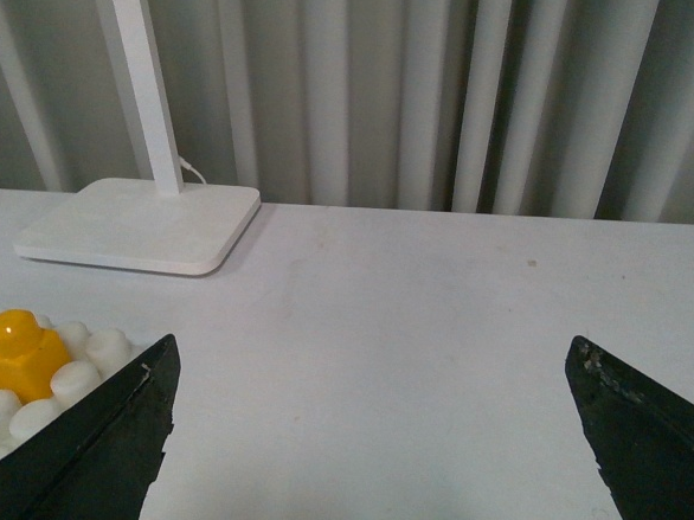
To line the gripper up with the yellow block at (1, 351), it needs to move 18.3 centimeters left.
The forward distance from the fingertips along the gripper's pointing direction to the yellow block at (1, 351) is 11.3 centimeters.
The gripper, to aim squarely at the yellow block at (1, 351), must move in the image down.
